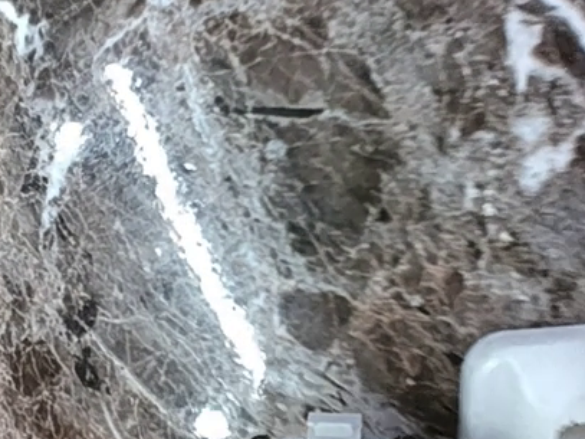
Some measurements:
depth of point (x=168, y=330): 12.3 centimetres.
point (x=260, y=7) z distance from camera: 11.3 centimetres.
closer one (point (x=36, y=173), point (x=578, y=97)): Point (x=578, y=97).
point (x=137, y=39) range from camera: 11.9 centimetres.
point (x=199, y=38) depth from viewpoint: 11.6 centimetres.
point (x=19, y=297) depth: 13.1 centimetres.
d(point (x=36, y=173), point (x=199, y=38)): 5.9 centimetres.
